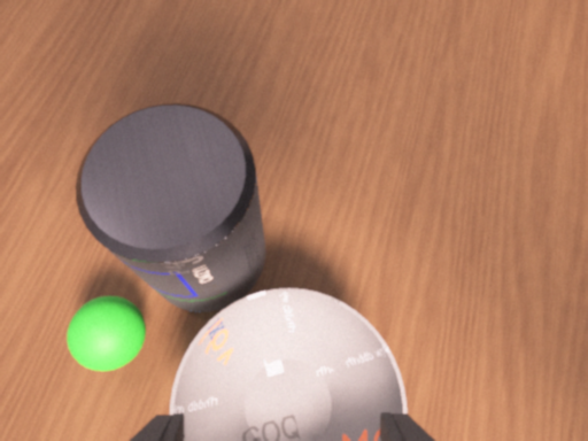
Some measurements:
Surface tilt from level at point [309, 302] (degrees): 73
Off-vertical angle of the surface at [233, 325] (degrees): 25
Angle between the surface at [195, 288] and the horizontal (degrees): 90
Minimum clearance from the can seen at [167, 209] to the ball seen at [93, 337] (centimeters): 1.3
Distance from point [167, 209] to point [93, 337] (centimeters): 9.5
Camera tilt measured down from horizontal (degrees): 68
